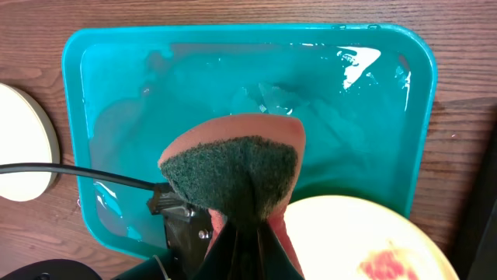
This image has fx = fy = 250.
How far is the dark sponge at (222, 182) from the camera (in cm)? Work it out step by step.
Physical span: about 2.9 cm
Edges: (209, 208), (247, 136)
Span in the image = sqrt((247 - 209)^2 + (208 - 136)^2) = 81 px
Distance from the camera = focal length * physical span / span in the image = 250 * 2.9 / 81 = 9.0 cm
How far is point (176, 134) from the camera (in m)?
0.305
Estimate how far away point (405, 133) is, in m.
0.227
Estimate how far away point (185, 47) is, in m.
0.277
